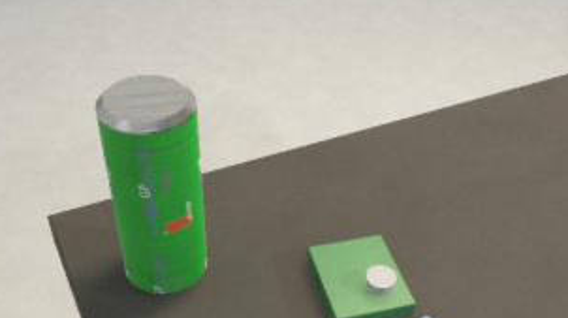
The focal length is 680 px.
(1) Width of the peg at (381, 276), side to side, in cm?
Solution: 1.9 cm
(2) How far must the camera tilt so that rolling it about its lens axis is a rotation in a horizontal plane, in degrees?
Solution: 52°
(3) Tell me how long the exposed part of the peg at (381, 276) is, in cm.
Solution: 0.8 cm
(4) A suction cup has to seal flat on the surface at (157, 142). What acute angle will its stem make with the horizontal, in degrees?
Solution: 0°
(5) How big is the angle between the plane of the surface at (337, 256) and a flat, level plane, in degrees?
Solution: 0°
